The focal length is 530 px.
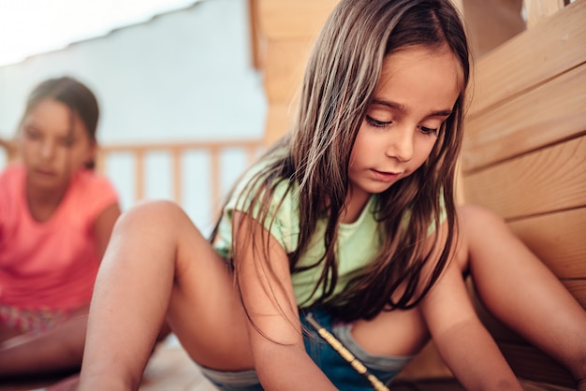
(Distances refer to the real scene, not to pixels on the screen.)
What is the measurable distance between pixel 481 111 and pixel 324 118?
0.45 metres

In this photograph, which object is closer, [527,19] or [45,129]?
[527,19]

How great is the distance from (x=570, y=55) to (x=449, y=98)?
230 millimetres

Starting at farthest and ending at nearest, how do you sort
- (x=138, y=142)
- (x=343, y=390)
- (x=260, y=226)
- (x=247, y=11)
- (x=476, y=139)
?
(x=138, y=142), (x=247, y=11), (x=476, y=139), (x=343, y=390), (x=260, y=226)

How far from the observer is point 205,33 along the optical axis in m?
3.56

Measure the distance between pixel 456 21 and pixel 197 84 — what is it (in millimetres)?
2932

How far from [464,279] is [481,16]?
23.4 inches

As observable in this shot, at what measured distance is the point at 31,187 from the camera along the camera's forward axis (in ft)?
5.09

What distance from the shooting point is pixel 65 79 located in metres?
1.69

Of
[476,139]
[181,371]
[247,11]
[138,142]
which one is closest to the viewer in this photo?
[476,139]

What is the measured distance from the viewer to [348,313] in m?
0.91

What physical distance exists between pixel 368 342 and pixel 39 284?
1058mm

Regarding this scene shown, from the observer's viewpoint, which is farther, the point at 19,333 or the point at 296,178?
the point at 19,333

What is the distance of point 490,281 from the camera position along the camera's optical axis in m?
0.87

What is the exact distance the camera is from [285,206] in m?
0.79

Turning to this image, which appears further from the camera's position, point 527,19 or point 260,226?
point 527,19

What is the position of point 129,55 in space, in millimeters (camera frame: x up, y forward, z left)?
(925, 3486, 1080)

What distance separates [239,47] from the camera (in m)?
3.56

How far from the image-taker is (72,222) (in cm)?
154

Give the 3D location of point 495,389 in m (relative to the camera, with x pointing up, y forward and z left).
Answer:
(-0.25, 0.69, -0.26)

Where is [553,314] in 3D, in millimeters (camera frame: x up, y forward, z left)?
(-176, 779, -385)

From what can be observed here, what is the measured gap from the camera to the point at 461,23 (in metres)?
0.77

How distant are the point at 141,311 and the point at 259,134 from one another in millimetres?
2845
